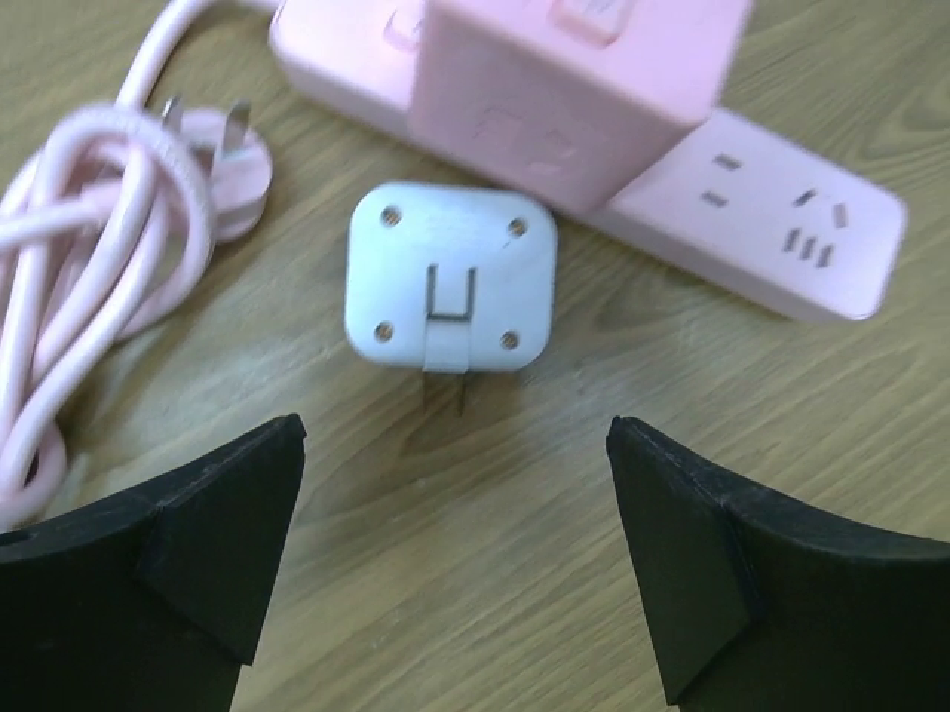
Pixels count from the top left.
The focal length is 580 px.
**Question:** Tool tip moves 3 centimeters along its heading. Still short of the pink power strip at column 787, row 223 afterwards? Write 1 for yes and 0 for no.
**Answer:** 1

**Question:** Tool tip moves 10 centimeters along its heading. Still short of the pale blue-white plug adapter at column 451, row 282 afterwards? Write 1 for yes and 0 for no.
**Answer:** 0

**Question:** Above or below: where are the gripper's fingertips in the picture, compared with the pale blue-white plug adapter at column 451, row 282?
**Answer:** below

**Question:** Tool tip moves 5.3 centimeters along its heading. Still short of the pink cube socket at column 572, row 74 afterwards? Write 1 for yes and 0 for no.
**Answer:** 0

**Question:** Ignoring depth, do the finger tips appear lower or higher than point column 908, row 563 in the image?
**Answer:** higher

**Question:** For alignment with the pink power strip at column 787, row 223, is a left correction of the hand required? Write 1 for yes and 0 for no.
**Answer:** 0

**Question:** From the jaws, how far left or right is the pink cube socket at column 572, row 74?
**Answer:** 1 inch to the right

